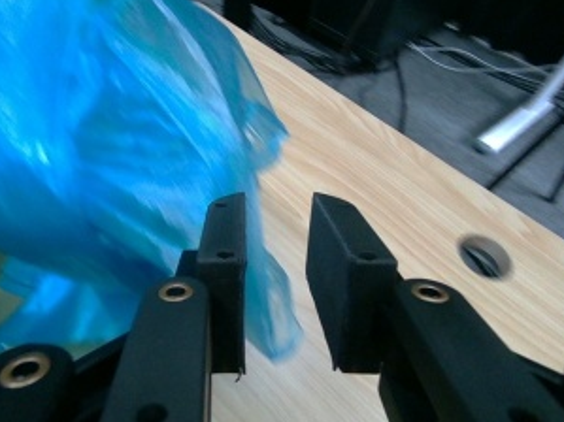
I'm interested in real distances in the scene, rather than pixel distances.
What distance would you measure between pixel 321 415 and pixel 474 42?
2.149 meters

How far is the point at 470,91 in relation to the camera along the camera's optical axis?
1.773m

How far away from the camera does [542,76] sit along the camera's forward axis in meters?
1.830

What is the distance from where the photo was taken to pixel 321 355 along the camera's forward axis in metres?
0.313

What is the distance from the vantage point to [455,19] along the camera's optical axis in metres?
2.025

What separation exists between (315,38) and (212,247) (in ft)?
5.745

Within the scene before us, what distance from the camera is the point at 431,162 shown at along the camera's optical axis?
48.0cm

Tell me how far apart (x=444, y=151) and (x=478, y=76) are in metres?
0.597

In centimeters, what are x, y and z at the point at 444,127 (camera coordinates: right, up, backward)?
(59.3, 31.1, -158.6)

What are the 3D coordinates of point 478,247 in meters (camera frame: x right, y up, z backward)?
(0.185, -0.035, -0.411)

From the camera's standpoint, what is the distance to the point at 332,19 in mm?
1578

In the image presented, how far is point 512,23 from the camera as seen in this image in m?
1.891

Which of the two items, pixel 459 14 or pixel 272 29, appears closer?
pixel 272 29

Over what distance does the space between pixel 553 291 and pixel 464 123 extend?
4.483 ft

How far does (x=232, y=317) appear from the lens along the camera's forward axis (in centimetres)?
7.4

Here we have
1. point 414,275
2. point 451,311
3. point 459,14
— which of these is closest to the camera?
point 451,311

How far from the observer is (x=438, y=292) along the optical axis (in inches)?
2.92

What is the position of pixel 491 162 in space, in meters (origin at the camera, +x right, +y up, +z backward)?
(0.714, 0.166, -1.493)

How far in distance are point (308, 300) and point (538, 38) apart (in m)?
2.024

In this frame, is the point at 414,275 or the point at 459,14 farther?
the point at 459,14

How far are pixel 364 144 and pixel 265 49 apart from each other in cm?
21.3

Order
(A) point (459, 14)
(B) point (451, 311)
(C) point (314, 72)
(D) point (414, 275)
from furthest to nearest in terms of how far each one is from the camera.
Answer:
(A) point (459, 14) → (C) point (314, 72) → (D) point (414, 275) → (B) point (451, 311)

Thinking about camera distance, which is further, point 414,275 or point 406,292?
point 414,275
